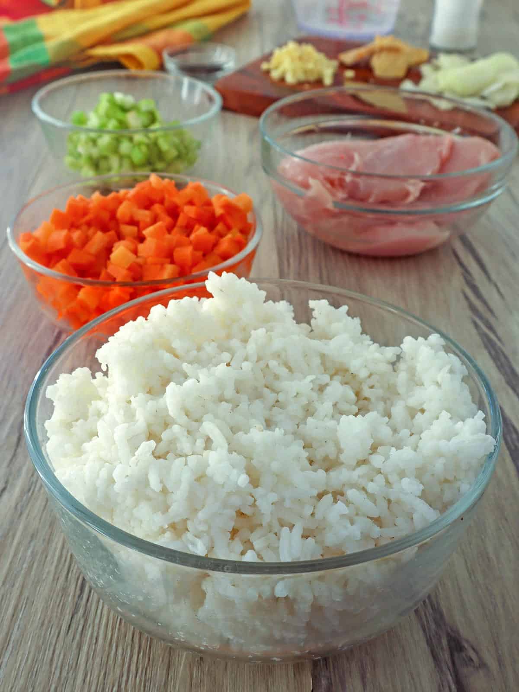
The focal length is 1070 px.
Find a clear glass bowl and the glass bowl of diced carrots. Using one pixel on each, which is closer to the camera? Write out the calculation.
Clear glass bowl: at (256, 587), depth ≈ 41.9 cm
Glass bowl of diced carrots: at (129, 239), depth ≈ 60.9 cm
Comparison: 41.9 < 60.9
Closer: clear glass bowl
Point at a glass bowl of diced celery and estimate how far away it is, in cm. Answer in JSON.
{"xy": [127, 123], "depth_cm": 76.5}
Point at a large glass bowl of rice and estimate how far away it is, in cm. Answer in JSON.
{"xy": [264, 461], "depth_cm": 43.8}
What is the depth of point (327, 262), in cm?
69.4
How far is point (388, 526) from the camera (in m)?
0.44
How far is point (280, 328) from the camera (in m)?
0.49
